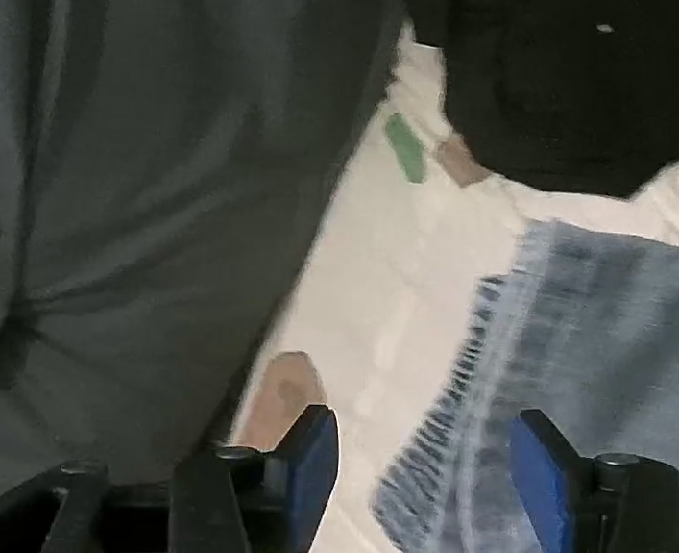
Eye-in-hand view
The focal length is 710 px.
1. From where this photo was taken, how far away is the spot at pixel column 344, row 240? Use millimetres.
Relative to the camera, the spot at pixel column 344, row 240 sits at a depth of 491 mm.
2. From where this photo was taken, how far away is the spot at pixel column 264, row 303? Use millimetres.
Relative to the camera, the spot at pixel column 264, row 303 sits at a depth of 513 mm.
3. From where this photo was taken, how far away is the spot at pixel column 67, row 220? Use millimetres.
Relative to the camera, the spot at pixel column 67, row 220 sits at a depth of 436 mm.
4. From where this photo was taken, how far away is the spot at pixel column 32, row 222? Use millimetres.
Relative to the camera, the spot at pixel column 32, row 222 sits at a depth of 430 mm.
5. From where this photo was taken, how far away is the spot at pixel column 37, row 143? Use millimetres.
Relative to the camera, the spot at pixel column 37, row 143 sits at a depth of 408 mm.
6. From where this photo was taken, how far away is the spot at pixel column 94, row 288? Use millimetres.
Relative to the camera, the spot at pixel column 94, row 288 sits at a depth of 461 mm.
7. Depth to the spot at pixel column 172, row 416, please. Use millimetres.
The camera is separated from the spot at pixel column 172, row 416 by 519 mm.
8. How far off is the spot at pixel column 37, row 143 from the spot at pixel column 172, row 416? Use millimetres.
distance from the spot at pixel column 172, row 416 to the spot at pixel column 37, row 143 is roughly 223 mm
